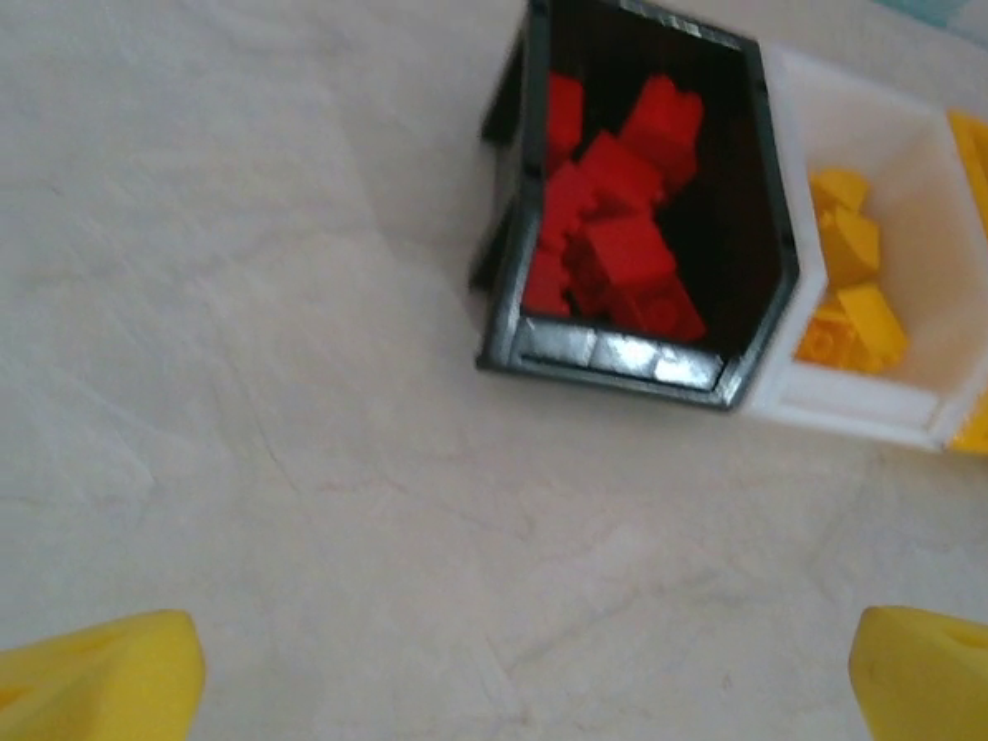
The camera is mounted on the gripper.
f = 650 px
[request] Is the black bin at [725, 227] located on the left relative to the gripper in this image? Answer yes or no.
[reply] no
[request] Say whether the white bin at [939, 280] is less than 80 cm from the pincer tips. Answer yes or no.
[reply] yes
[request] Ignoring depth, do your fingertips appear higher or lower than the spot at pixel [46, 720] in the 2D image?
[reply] higher
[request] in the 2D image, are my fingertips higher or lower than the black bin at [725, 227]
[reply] lower
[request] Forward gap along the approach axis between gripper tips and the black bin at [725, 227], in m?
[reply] approximately 0.238 m
